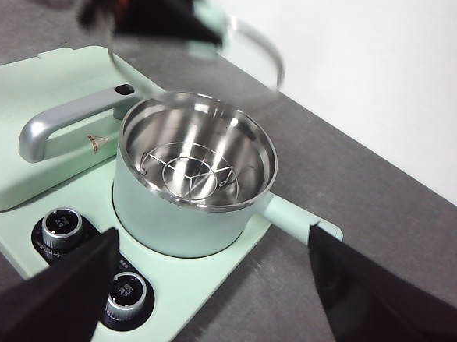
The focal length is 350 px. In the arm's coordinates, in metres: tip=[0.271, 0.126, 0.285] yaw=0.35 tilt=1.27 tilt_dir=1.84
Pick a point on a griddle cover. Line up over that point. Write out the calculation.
Griddle cover: pixel (12, 132)
Where the gripper would land: below the image
Gap right in the image ≈ -0.167 m
Gap up in the image ≈ 0.209 m
Image right, in the arm's axes = (cos(yaw), sin(yaw)) = (cos(0.35), sin(0.35)) = (0.939, 0.343)
Image up, in the arm's axes = (-sin(yaw), cos(yaw)) = (-0.343, 0.939)
Move = gap right × image right + gap up × image up = -0.167 × (0.939, 0.343) + 0.209 × (-0.343, 0.939) = (-0.229, 0.139) m
Goal = tip + move = (0.271, 0.126) + (-0.229, 0.139) = (0.042, 0.265) m
Length of the move = √((-0.229)² + 0.139²) = 0.268 m
Lined up before the move (within 0.02 m)? 0.268 ≥ 0.02, so no
